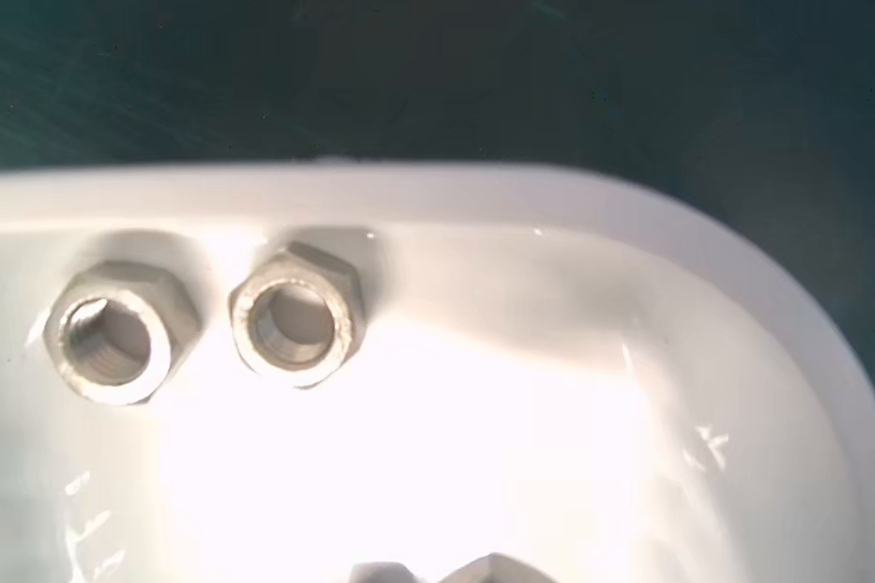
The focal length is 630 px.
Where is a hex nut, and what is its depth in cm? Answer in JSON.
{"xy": [294, 307], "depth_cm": 12.5}
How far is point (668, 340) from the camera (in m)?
0.131
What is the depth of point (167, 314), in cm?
12.2
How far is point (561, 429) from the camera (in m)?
0.137
